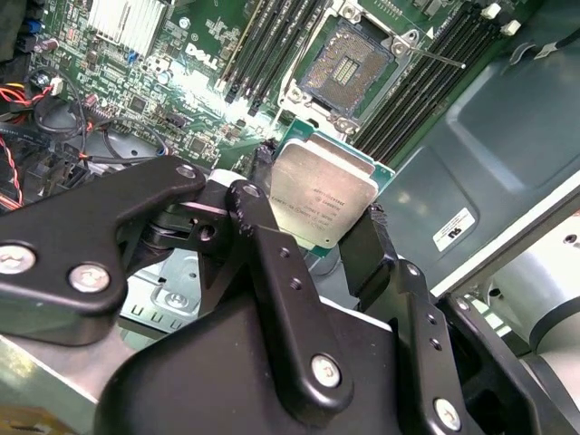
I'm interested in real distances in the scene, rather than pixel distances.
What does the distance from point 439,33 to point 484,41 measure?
0.034 metres

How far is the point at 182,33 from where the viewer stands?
268 mm

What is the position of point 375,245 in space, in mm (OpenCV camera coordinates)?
(32, 11, 134)

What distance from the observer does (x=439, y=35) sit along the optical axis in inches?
10.41

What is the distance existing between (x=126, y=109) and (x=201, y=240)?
243 mm

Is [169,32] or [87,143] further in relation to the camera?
[87,143]

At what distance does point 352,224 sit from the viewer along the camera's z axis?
0.152 meters

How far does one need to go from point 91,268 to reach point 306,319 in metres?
0.042

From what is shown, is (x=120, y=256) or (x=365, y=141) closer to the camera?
(x=120, y=256)

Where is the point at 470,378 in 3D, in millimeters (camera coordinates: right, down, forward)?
(53, 47, 103)

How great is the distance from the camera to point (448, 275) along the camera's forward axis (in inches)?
8.06

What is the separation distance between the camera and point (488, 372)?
9.9 cm

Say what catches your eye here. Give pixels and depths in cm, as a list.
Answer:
- cpu (322, 194): 14.4 cm

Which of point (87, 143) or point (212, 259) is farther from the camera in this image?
point (87, 143)

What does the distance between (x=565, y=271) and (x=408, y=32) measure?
10.66 inches

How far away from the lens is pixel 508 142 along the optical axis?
0.749 feet

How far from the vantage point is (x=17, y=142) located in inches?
9.92

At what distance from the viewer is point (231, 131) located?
0.311m
